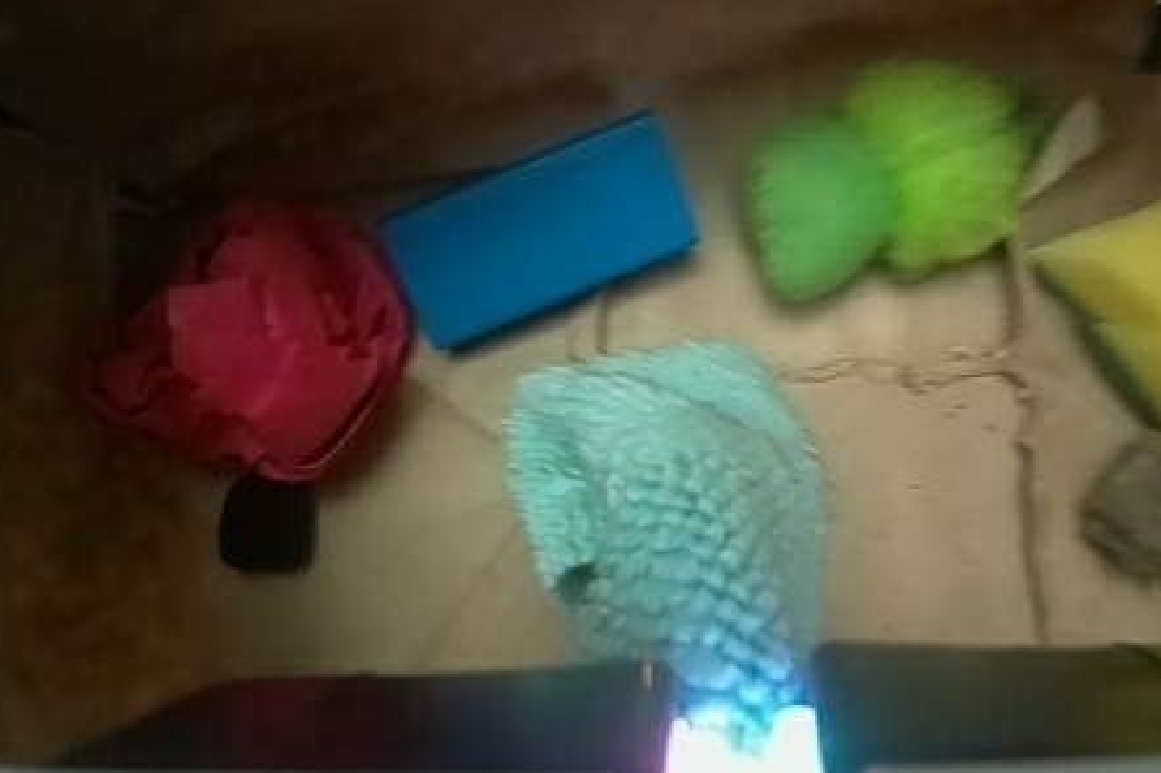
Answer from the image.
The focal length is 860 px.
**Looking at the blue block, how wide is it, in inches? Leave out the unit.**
1.2

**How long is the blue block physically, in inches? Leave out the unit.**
2.5

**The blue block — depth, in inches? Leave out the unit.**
7.2

